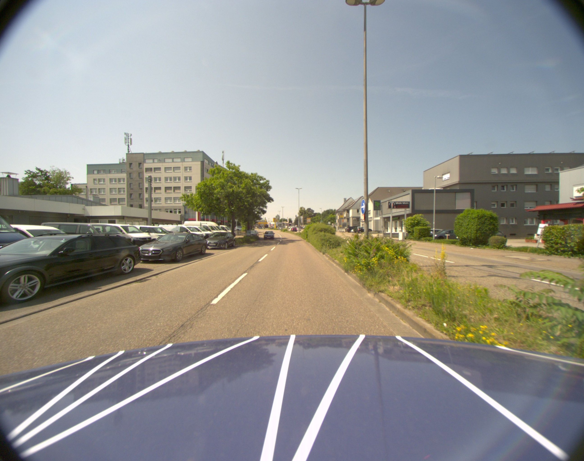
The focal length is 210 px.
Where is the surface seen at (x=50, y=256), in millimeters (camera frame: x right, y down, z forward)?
(-7459, 718, 6299)

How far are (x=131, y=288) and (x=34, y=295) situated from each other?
6.44ft

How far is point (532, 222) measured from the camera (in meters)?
34.9

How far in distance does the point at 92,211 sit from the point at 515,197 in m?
62.1

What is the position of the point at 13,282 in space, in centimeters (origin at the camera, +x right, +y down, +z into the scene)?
(-602, 107, 441)

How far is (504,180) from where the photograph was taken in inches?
1336

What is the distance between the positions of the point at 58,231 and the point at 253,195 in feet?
52.2

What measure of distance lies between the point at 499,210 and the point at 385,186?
2550 cm

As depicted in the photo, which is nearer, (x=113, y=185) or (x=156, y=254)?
(x=156, y=254)

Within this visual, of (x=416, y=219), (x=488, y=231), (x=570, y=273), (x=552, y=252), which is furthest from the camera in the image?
(x=416, y=219)

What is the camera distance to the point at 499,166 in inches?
1360

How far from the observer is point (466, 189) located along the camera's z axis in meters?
31.9

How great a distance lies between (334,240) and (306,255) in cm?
242

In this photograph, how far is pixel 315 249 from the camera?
54.7ft

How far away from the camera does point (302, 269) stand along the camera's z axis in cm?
880

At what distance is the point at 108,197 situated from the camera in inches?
2408

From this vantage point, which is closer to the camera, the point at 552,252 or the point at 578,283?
the point at 578,283

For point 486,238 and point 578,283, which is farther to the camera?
point 486,238

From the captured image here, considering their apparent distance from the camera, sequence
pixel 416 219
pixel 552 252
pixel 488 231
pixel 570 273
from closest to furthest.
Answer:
pixel 570 273 < pixel 552 252 < pixel 488 231 < pixel 416 219

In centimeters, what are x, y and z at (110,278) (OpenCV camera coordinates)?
(-664, 165, 745)

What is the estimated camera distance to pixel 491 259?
1128 cm

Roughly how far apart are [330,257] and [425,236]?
57.4 ft

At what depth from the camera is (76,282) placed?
18.8ft
